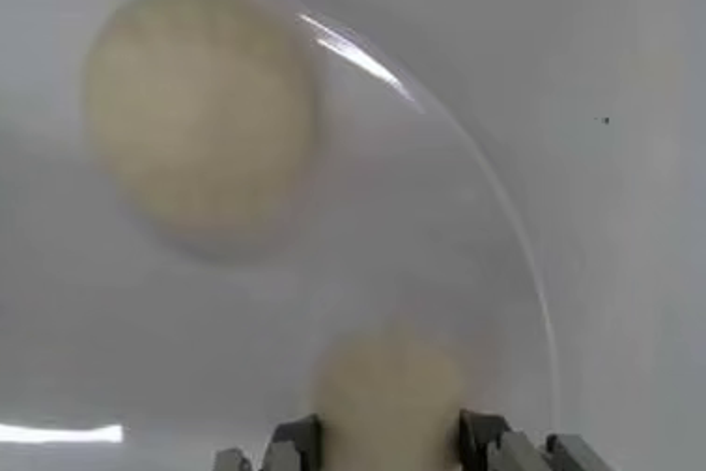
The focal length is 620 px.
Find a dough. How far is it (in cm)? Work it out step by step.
Pixel: (198, 79)
Opposite edges: (84, 106), (314, 106)
Size in pixels = 314 - 84 = 230 px
Real size ≈ 8.1 cm
Distance from the camera = focal length · real size / size in pixels = 620 · 8.1 / 230 = 21.8 cm
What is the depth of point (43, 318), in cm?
21.8
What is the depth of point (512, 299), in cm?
26.7
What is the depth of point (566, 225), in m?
0.282
